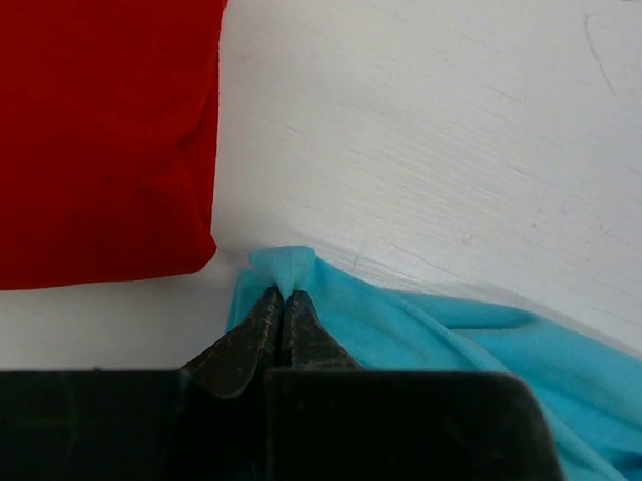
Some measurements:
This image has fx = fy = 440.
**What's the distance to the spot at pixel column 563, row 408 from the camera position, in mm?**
183 mm

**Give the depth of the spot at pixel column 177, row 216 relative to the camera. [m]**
0.136 m

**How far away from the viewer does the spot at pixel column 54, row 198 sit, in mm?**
127 mm

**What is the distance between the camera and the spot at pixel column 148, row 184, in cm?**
12.7 cm

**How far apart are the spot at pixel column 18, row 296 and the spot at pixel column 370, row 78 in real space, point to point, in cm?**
16.5 cm

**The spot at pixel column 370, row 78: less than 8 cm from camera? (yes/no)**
no

